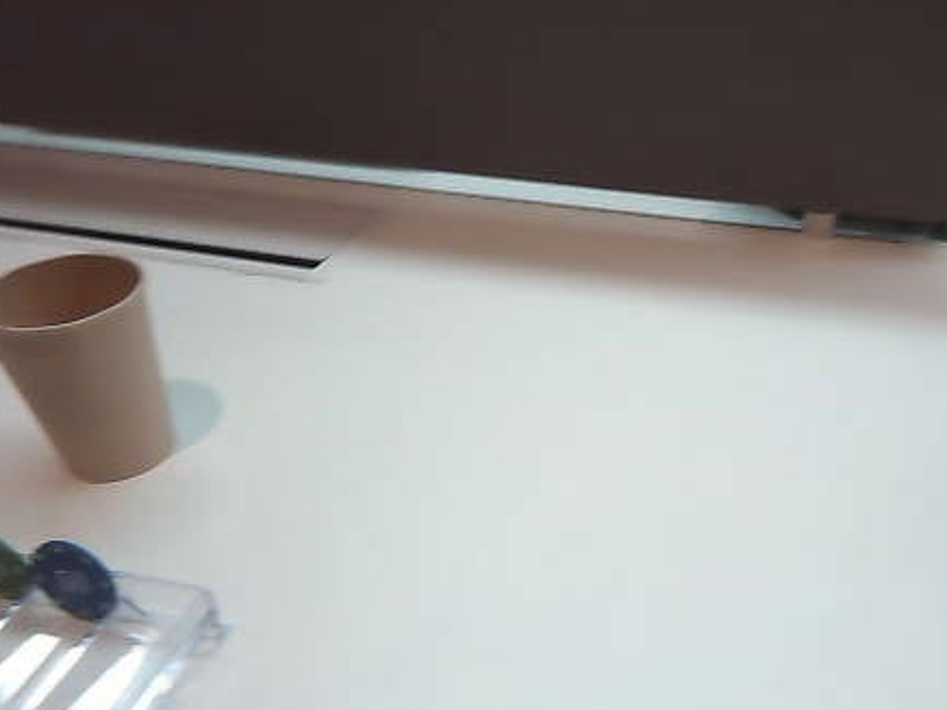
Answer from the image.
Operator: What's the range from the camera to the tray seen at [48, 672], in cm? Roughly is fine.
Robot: 39 centimetres
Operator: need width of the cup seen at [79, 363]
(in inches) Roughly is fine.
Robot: 3 inches
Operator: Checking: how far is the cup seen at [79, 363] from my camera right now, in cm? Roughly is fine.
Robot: 44 centimetres
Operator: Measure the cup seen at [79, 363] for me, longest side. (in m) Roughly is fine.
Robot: 0.11 metres
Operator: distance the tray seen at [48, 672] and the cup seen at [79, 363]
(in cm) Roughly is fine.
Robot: 14 centimetres
